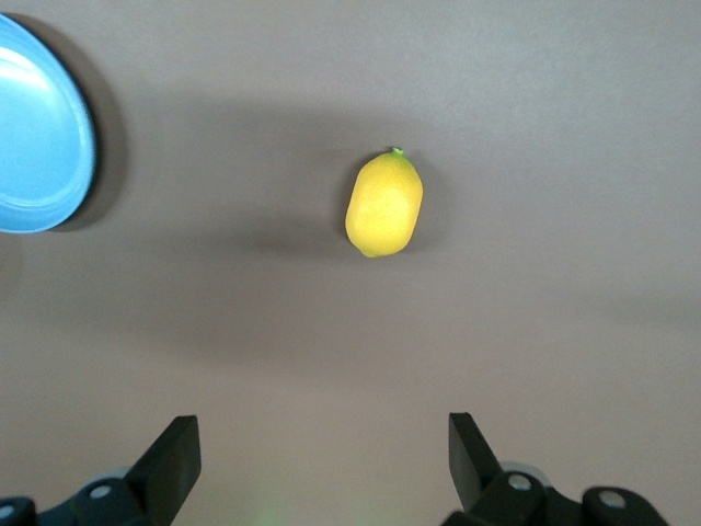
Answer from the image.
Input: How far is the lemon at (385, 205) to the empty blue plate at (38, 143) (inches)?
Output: Roughly 13.3 in.
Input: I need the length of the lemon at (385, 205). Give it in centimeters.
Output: Roughly 9.2 cm.
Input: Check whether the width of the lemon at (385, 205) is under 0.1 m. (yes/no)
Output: Yes.
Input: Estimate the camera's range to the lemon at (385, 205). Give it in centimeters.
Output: Roughly 32.9 cm.
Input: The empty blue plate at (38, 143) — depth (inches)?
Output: Roughly 15.7 in.
